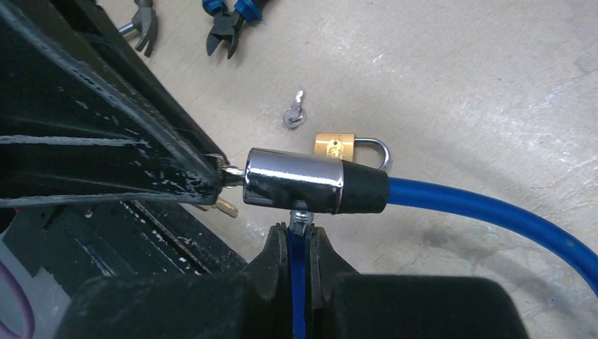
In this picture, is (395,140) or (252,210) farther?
(252,210)

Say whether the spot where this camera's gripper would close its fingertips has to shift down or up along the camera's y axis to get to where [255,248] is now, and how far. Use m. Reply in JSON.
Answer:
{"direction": "down", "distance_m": 0.037}

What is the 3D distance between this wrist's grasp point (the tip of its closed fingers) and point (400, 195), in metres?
0.05

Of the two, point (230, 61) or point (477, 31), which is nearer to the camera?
point (477, 31)

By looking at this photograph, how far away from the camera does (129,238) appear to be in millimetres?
294

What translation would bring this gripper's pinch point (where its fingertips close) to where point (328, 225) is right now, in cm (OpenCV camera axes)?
(2.1, 1.5, 9.5)

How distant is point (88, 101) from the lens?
97 millimetres

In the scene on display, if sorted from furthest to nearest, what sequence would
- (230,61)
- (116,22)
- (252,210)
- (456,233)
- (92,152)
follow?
(116,22)
(230,61)
(252,210)
(456,233)
(92,152)

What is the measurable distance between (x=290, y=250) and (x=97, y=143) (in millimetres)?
75

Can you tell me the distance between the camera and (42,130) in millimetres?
97

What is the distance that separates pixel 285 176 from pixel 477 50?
0.19 metres

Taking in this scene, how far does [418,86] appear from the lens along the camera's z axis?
23.5cm

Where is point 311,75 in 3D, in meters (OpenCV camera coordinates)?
(0.006, -0.084, 0.261)

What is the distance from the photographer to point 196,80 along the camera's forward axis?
0.965 ft

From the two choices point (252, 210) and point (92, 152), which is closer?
point (92, 152)

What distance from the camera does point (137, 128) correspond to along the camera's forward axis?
10.4cm

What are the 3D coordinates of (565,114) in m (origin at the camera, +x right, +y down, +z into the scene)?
(0.177, -0.040, 0.205)

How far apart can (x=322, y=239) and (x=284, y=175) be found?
1.15 inches

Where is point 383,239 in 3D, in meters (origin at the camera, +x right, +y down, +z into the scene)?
(0.060, 0.049, 0.230)

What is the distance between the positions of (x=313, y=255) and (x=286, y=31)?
0.759 feet

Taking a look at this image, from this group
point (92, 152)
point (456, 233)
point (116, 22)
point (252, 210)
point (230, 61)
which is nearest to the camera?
point (92, 152)

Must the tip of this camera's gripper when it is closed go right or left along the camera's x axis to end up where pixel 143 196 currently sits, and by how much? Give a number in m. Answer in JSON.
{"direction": "left", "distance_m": 0.060}

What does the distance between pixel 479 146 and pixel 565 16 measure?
0.349 ft

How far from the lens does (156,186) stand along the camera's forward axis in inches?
4.57

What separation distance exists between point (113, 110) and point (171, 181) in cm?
3.1

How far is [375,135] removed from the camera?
0.788ft

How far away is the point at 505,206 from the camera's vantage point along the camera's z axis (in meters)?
0.14
